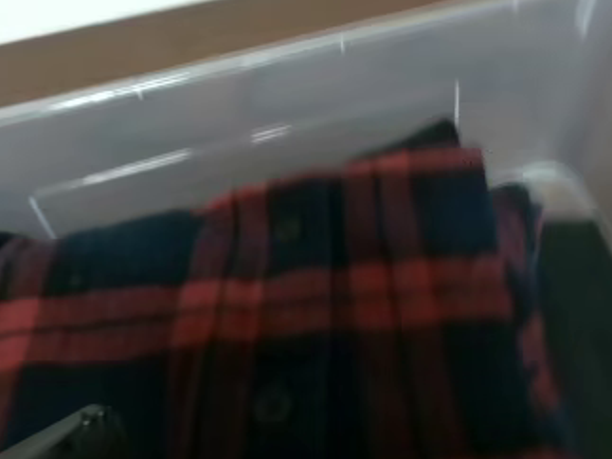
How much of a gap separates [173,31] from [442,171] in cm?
27.7

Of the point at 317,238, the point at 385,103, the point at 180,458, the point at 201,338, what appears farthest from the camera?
the point at 385,103

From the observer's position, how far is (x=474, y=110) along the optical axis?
0.981 ft

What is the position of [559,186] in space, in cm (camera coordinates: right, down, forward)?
(15.0, -2.5, 34.5)

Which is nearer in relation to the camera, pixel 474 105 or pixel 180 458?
pixel 180 458

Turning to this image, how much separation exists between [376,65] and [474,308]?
0.113 meters

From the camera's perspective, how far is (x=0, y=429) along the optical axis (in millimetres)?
205

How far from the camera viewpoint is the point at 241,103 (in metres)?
0.256

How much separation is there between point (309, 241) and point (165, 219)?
63 mm

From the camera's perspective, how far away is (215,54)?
43.9cm

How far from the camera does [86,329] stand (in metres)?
0.224

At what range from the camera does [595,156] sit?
1.046 feet

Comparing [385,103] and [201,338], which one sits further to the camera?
[385,103]

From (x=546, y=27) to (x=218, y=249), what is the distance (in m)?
0.178

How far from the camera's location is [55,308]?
23.1 cm

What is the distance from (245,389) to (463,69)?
172 millimetres

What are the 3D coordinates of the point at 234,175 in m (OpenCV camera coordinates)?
(-0.031, -0.024, 0.286)

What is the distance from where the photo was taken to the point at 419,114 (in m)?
0.289

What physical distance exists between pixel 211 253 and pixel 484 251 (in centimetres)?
10.2

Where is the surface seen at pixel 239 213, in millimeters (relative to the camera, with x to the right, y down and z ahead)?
(-25, -7, 256)

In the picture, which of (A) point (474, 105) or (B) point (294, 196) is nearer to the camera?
(B) point (294, 196)

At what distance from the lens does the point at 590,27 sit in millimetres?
275

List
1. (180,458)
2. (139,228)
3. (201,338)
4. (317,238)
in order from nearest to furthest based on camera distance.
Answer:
(180,458) < (201,338) < (317,238) < (139,228)
